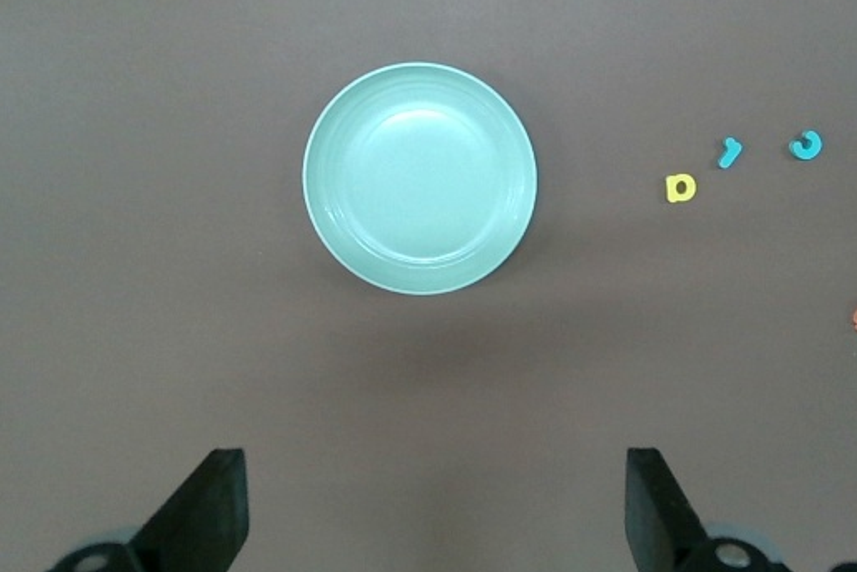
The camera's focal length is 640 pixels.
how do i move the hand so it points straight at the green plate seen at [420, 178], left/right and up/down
1.6 inches left / 2.5 inches up
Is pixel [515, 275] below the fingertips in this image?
no
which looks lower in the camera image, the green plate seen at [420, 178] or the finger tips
the finger tips
